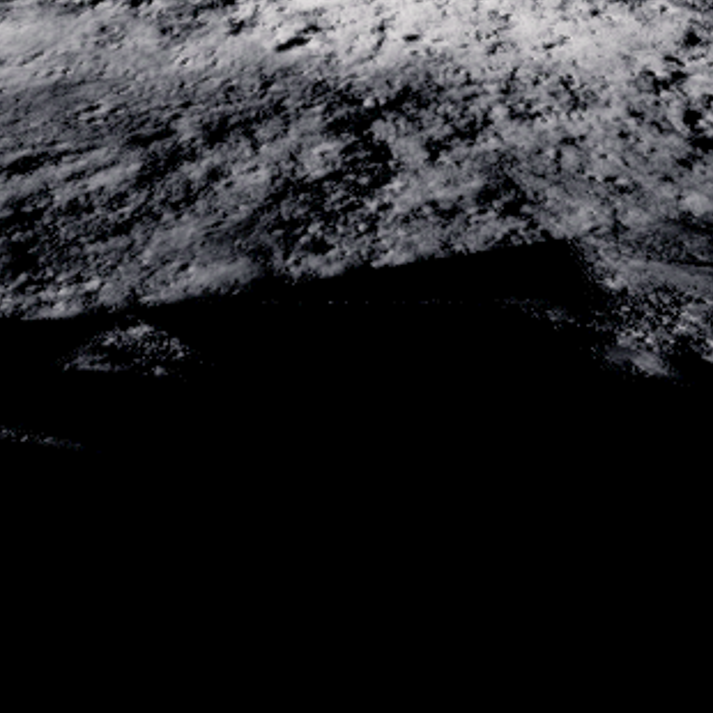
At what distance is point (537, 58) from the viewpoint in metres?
20.9

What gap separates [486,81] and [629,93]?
3.22 metres

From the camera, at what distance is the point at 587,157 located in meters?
14.0

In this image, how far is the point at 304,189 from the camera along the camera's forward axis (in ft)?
38.1

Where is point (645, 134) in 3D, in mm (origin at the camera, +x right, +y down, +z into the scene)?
(5318, -4060, 15714)

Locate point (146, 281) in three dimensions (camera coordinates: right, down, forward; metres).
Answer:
(-2.40, -0.80, 8.17)

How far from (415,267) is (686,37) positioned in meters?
20.6

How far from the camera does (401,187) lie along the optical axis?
1195 centimetres

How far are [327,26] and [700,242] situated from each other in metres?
13.6

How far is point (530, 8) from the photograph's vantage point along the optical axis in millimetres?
26100

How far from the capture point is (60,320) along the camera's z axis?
710cm

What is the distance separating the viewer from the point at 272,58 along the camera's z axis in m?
18.0

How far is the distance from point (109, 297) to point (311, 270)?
2.39m

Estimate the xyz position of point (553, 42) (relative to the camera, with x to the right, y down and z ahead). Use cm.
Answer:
(516, -843, 2277)

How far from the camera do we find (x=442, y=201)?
11.5m

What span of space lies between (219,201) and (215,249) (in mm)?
1989

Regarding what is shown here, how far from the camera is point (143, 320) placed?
7.02 metres
